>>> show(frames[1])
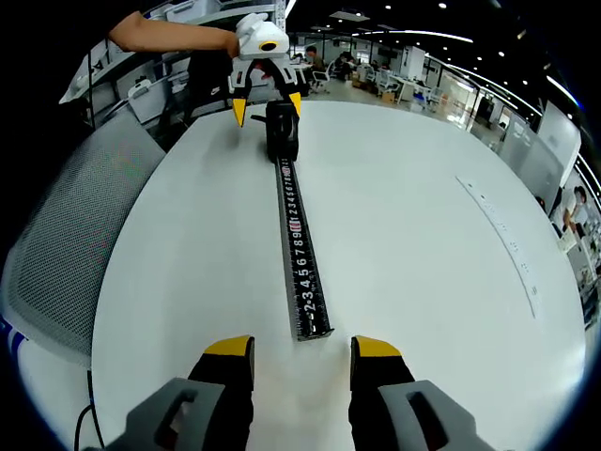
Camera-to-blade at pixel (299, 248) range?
~167 mm.
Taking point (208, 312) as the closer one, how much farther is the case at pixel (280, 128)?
~92 mm.
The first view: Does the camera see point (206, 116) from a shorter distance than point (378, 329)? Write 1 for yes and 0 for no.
0
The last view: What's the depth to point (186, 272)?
~164 mm.
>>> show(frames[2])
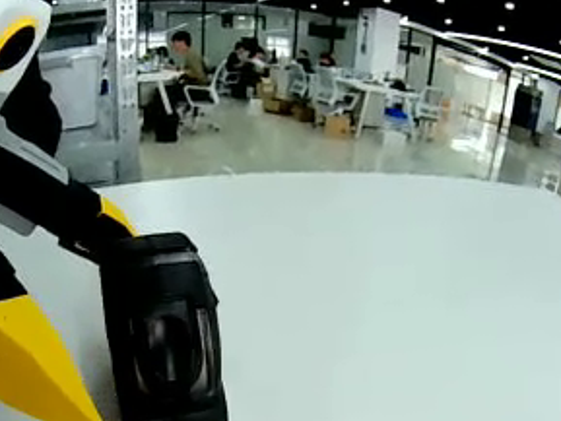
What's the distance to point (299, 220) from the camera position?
~419 mm.
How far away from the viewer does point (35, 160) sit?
~186 mm.
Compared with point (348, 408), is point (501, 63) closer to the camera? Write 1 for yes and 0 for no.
0
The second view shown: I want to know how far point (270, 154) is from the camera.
~3560 mm.
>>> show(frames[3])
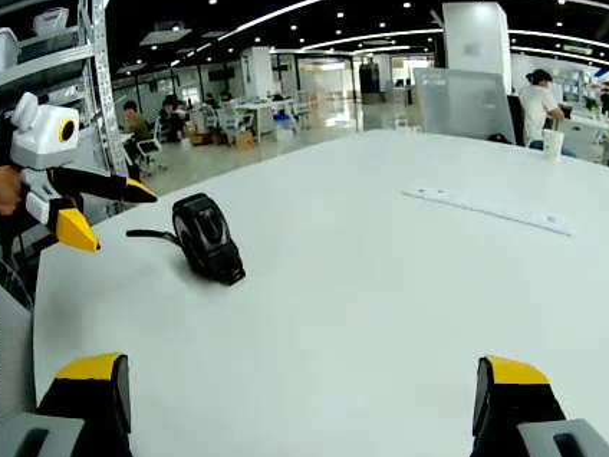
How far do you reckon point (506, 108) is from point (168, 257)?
~1317 mm.
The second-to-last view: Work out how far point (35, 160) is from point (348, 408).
~210 mm.
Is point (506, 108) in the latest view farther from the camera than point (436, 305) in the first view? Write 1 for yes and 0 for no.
1
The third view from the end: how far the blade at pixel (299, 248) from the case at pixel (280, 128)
~174 mm.
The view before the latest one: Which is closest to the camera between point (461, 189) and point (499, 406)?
Point (499, 406).
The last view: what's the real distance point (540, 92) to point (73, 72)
~3172 mm.
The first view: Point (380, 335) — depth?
~137 mm.
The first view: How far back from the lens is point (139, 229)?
~194 mm.
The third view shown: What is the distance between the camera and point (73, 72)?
~886 mm.
